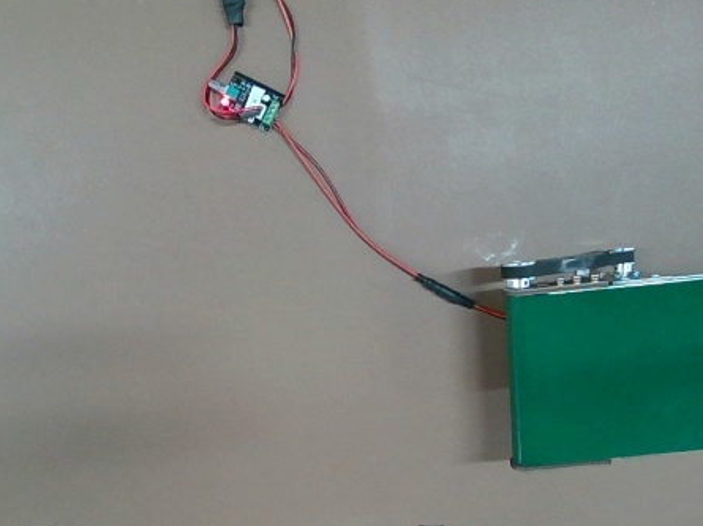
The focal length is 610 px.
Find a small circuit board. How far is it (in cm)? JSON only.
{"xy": [258, 103], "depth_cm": 53.4}
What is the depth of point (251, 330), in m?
0.58
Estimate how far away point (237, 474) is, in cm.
60.0
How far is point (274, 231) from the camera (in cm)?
56.2
